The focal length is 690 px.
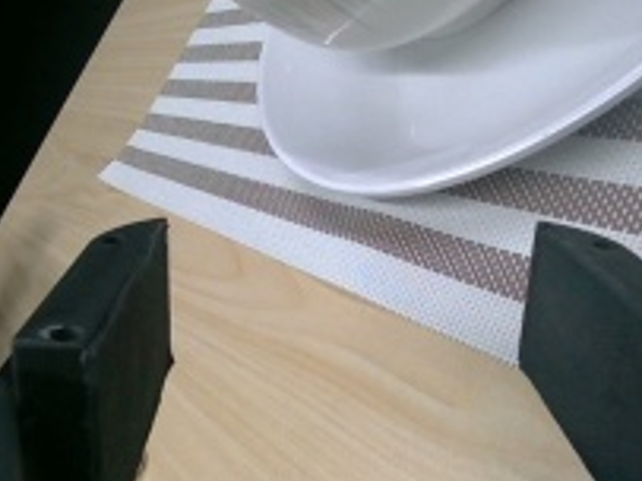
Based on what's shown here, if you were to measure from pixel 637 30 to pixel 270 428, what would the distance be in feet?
0.48

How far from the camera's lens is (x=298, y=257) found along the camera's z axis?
0.24 m

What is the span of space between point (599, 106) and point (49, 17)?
109.9 centimetres

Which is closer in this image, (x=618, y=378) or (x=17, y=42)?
(x=618, y=378)

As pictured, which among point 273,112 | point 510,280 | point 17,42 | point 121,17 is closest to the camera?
point 510,280

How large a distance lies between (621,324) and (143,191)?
0.999ft

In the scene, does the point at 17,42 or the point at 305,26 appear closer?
the point at 305,26

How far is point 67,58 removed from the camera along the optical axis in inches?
43.56

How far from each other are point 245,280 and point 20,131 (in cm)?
97.1

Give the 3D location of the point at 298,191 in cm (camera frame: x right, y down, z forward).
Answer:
(-0.9, -1.8, 25.3)

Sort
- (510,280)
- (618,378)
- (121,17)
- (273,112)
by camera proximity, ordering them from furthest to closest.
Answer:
(121,17)
(273,112)
(510,280)
(618,378)

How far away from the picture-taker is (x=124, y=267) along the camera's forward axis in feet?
0.28

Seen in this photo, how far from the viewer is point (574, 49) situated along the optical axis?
180 millimetres

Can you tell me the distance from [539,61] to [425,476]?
11.1 cm

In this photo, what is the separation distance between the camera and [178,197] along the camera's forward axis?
1.056 ft

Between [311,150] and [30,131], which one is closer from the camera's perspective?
[311,150]

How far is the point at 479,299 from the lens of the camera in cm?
17.6

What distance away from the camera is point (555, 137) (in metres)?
0.16

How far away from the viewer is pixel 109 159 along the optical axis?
0.41m

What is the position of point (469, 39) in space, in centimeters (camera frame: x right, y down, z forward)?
(4.6, -6.2, 21.3)

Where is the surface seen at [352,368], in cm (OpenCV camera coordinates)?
(0.9, 3.6, 19.8)

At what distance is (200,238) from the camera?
290 mm

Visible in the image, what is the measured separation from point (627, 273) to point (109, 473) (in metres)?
0.06
